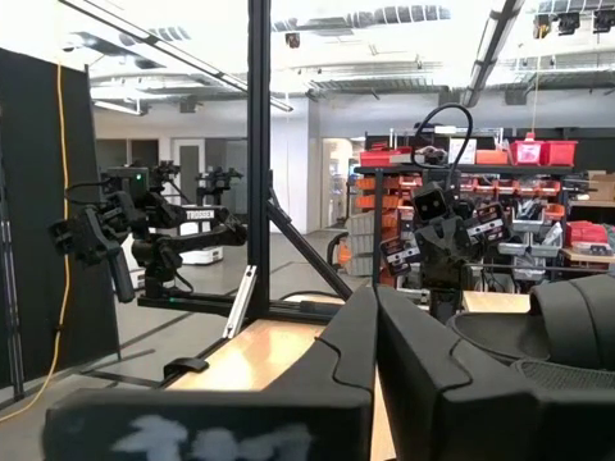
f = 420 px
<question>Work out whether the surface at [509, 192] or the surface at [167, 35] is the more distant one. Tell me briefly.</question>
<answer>It would be the surface at [167, 35].</answer>
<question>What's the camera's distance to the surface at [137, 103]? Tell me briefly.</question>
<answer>Roughly 5.16 m.</answer>
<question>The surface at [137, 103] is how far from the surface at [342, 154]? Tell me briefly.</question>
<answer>I get 2.59 m.</answer>
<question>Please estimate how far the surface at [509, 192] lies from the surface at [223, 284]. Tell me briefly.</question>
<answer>Around 2.55 m, point to point.</answer>
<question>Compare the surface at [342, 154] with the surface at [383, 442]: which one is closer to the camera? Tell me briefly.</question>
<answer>The surface at [383, 442] is nearer the lens.</answer>
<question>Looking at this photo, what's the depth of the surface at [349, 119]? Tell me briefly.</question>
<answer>5.09 m, roughly.</answer>
